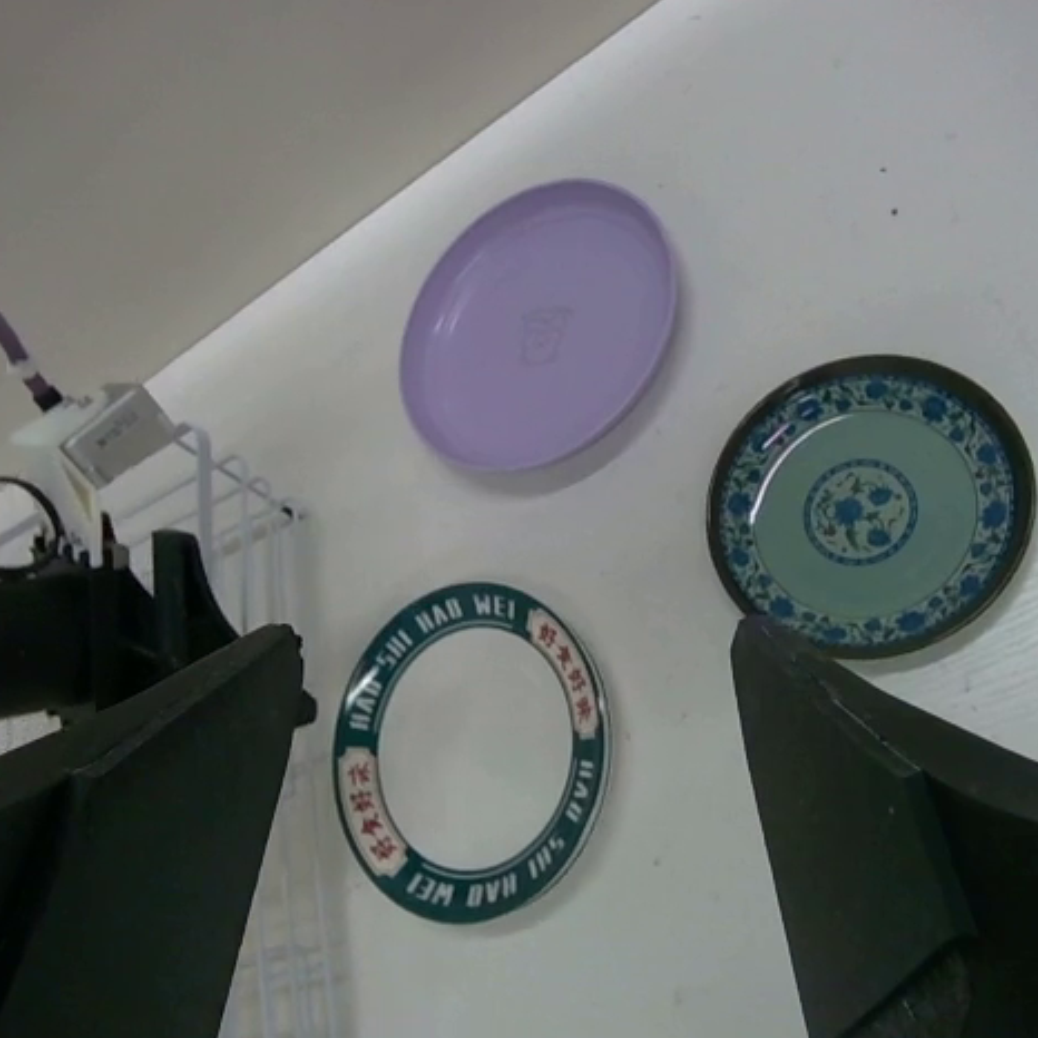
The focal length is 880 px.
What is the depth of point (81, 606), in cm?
34.7
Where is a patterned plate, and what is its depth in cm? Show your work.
Location: (876, 491)
Edges: (734, 435), (1014, 571)
Size in the image = sqrt((1014 - 734)^2 + (571 - 435)^2) = 311 px
Real size ≈ 14.8 cm
Depth = focal length * real size / size in the image = 880 * 14.8 / 311 = 41.9 cm
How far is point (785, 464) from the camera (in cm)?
45.0
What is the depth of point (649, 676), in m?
0.461
